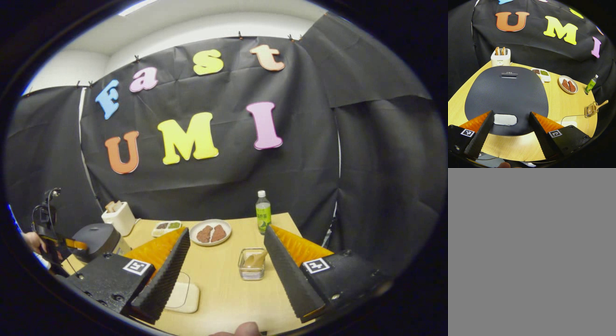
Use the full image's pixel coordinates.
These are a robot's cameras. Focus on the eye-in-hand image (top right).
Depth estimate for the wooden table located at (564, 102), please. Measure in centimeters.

40.4cm

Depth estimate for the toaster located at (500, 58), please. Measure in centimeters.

36.0cm

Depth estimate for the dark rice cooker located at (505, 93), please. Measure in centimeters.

16.7cm

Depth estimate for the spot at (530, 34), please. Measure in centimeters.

50.8cm

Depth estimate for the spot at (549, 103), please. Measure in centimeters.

37.5cm

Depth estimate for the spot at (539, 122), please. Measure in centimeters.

10.7cm

